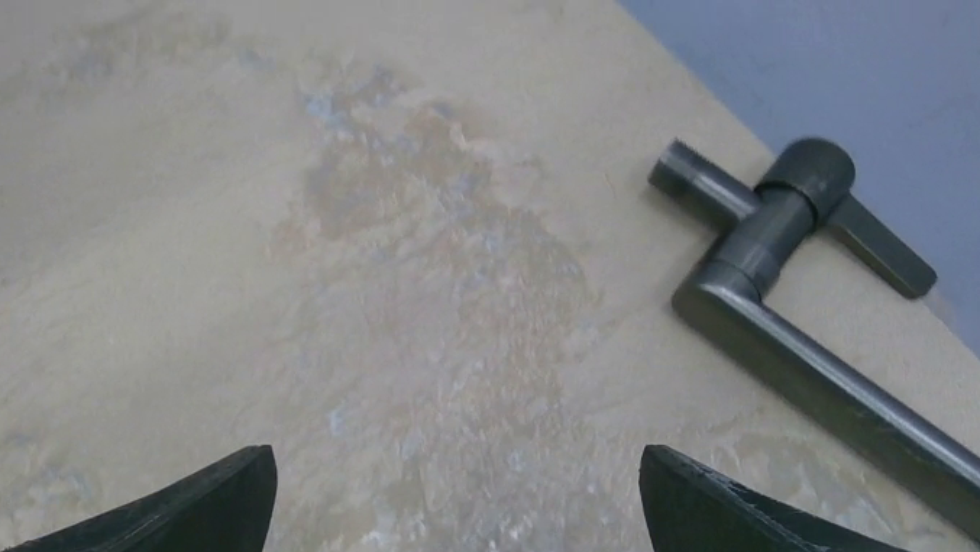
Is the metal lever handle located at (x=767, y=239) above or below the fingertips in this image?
Above.

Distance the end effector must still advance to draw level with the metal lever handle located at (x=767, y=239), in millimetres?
About 106 mm.

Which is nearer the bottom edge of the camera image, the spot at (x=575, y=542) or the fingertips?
The spot at (x=575, y=542).

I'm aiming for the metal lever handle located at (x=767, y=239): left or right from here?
Right.

